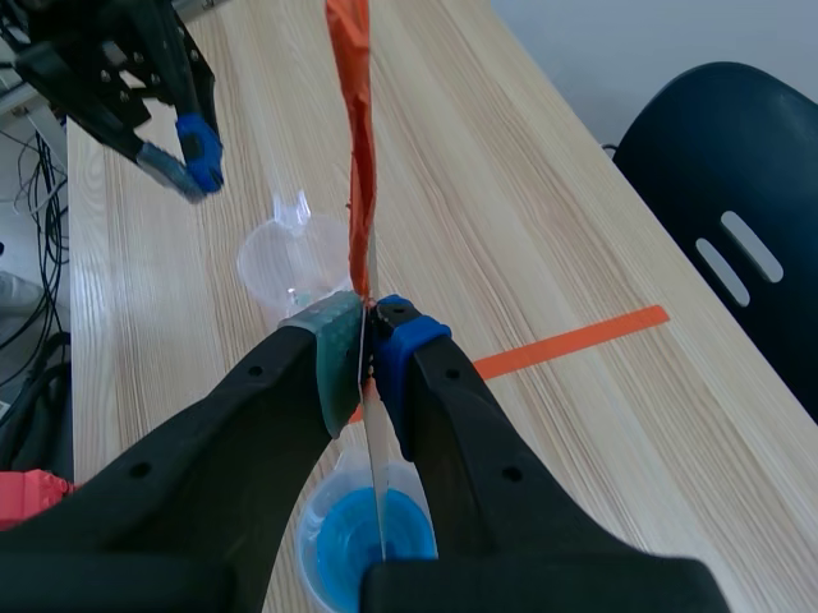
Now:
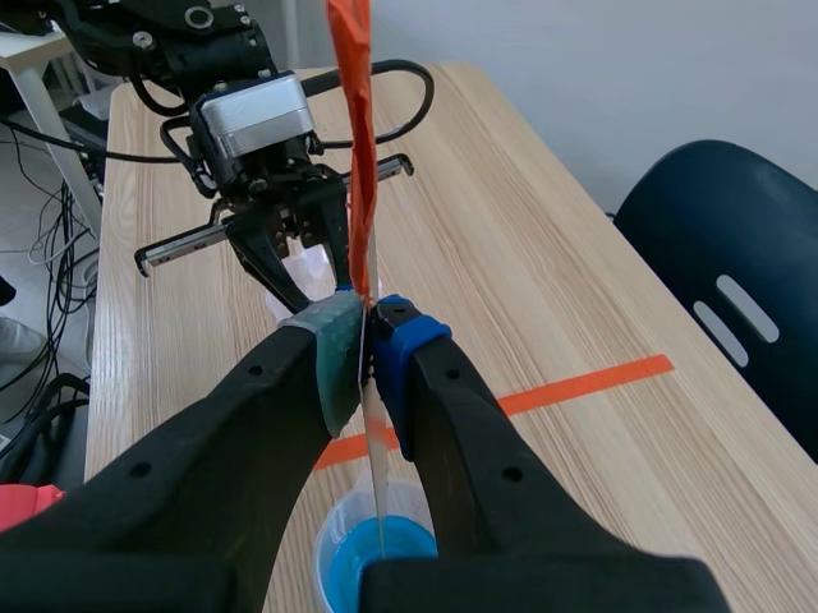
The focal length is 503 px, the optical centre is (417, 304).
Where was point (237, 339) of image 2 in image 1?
[217, 302]
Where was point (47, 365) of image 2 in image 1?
[48, 317]
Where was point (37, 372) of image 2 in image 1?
[39, 324]
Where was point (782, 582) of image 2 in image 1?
[765, 533]
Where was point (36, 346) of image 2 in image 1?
[34, 298]
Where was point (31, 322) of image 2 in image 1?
[26, 274]
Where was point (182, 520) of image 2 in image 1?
on the gripper
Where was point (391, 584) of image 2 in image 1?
on the gripper
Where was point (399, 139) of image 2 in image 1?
[381, 72]
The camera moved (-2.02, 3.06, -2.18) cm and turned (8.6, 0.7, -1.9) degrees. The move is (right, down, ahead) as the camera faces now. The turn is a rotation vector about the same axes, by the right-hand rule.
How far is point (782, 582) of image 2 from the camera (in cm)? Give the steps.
In image 1: (765, 533)
Lens distortion: small
Without the rotation = (765, 533) rotated by (-8.6, -0.7, 1.9) degrees = (776, 642)
Parallax in y = 642 - 582 = 60 px
Pixels from centre = 642 - 304 = 338 px
Depth = (focal length * move down - pixels from centre * move ahead) / parallax = (503 * 3.06 - 338 * (-2.18)) / 60 = (1539.18 - (-736.84)) / 60 = 2276.02 / 60 = 37.9 cm
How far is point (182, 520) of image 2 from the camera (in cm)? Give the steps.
In image 1: it moves with the camera, so can't triangulate
Depth by eye ≈ 6.2 cm
